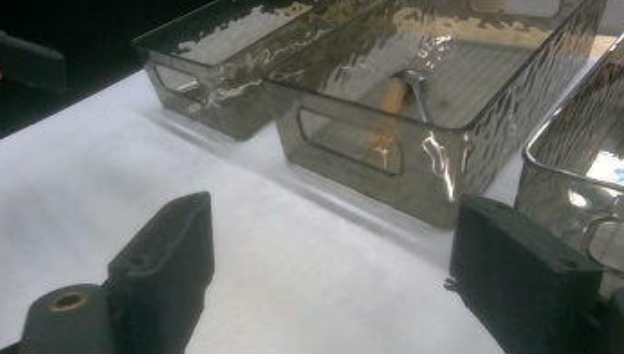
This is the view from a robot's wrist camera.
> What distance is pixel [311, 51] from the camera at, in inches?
12.3in or so.
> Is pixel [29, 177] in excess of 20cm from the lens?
Yes.
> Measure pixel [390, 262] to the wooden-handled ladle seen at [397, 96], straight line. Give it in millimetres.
Roughly 162mm in a straight line.
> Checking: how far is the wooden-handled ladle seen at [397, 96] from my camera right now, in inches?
It's about 13.4in away.
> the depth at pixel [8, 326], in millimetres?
Around 244mm.
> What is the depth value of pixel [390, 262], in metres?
Maybe 0.236m.
